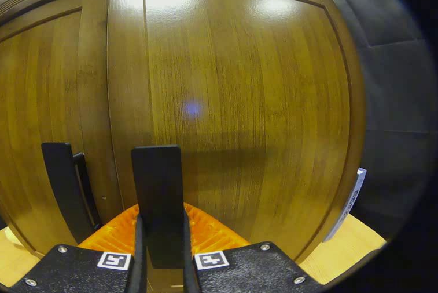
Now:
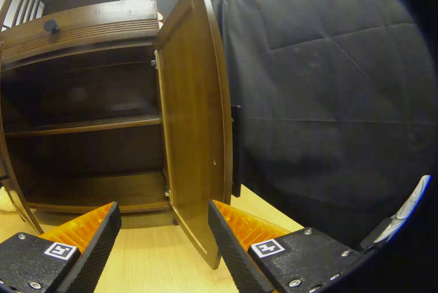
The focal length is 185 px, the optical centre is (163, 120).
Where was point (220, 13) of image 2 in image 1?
hidden
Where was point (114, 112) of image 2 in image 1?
hidden
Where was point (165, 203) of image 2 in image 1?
hidden
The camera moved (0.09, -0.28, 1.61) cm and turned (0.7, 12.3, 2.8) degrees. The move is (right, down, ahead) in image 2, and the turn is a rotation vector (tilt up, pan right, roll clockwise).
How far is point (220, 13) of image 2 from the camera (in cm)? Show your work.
Same point in image 1: hidden, so can't triangulate
Depth by eye ≈ 114.3 cm
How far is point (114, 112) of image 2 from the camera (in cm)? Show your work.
Same point in image 1: hidden, so can't triangulate
Depth by eye ≈ 77.6 cm
